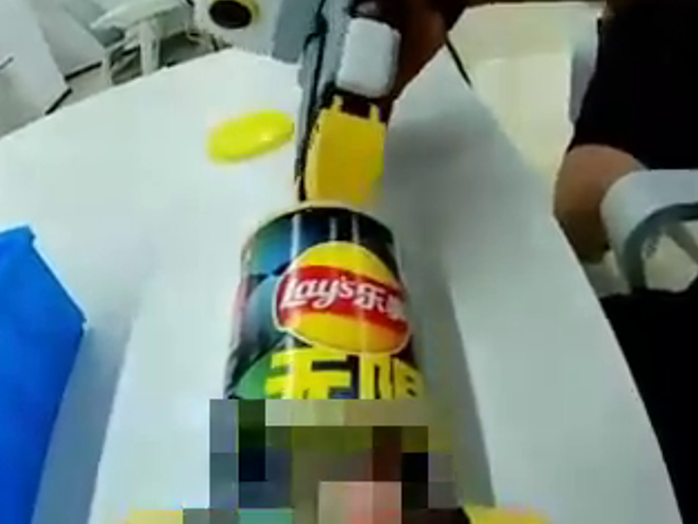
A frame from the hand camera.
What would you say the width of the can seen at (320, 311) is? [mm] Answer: 51
